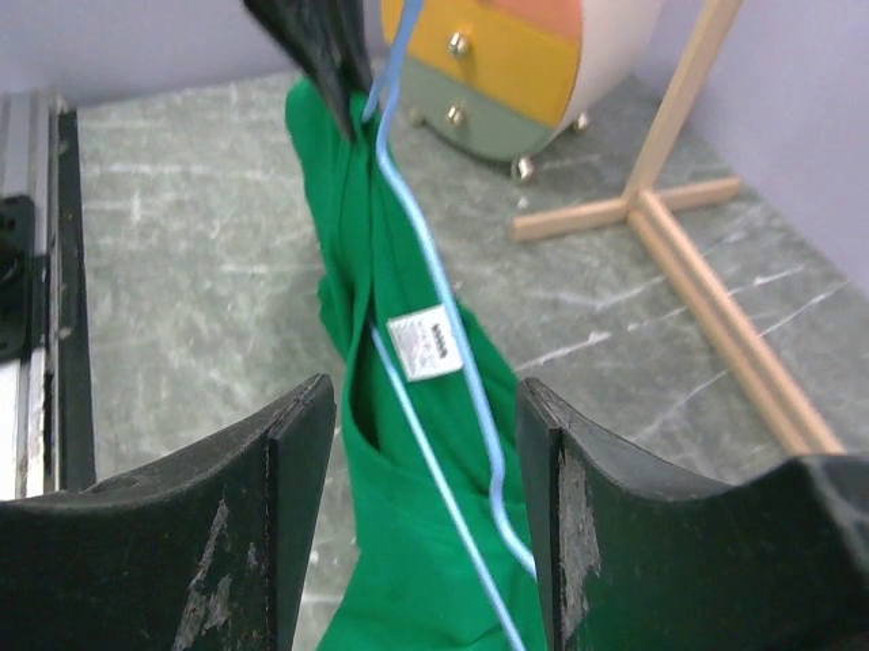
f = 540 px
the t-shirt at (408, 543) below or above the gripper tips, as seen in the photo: below
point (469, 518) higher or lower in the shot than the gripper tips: lower
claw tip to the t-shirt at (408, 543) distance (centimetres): 16.1
